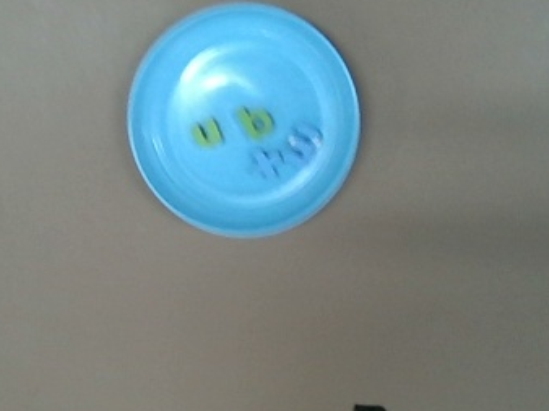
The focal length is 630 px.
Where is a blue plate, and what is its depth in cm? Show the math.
Pixel: (244, 103)
Edge pixels: (243, 4), (243, 236)
Size in the image = 236 - 4 = 232 px
Actual size: about 20.1 cm
Distance = focal length * actual size / size in the image = 630 * 20.1 / 232 = 54.6 cm
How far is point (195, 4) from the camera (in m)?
0.554
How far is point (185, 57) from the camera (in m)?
0.552
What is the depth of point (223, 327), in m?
0.612
